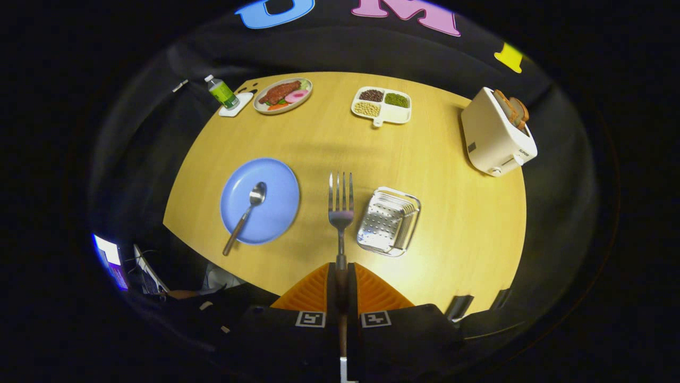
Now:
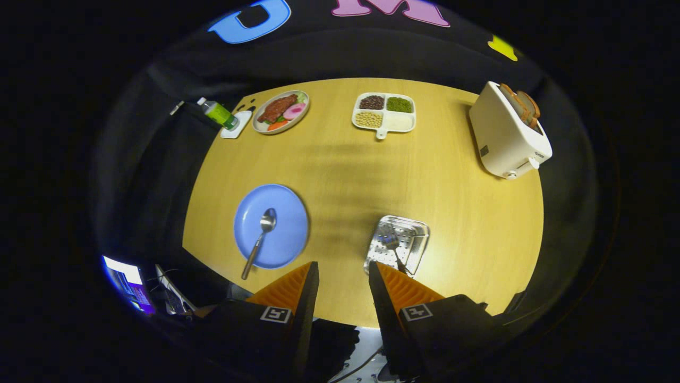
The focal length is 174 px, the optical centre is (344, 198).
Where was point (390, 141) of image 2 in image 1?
[385, 130]
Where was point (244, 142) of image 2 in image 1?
[242, 120]
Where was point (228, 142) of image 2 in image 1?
[225, 120]
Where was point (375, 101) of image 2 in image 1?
[375, 95]
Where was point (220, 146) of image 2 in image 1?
[217, 123]
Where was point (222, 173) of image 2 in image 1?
[215, 148]
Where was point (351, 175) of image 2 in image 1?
[346, 157]
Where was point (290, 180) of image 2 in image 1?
[284, 157]
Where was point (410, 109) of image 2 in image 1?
[406, 105]
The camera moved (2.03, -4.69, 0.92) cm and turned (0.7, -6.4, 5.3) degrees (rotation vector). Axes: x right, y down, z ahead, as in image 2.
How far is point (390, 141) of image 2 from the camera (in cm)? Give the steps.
Same point in image 1: (385, 130)
Lens distortion: too large to triangulate
Depth ≈ 37.6 cm
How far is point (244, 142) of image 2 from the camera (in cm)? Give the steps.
Same point in image 1: (242, 120)
Lens distortion: too large to triangulate
Depth ≈ 49.4 cm
